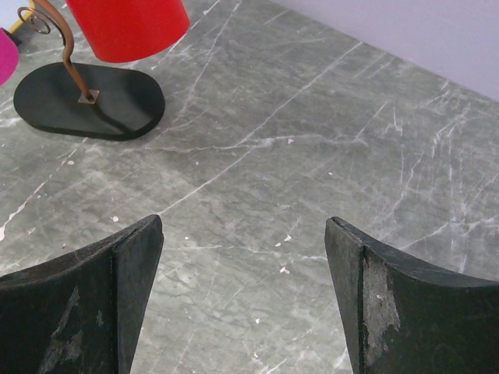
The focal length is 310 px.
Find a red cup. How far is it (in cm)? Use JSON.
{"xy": [123, 30], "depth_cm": 22.1}
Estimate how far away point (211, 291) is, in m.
0.37
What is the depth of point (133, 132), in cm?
43.8
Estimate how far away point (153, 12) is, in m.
0.22
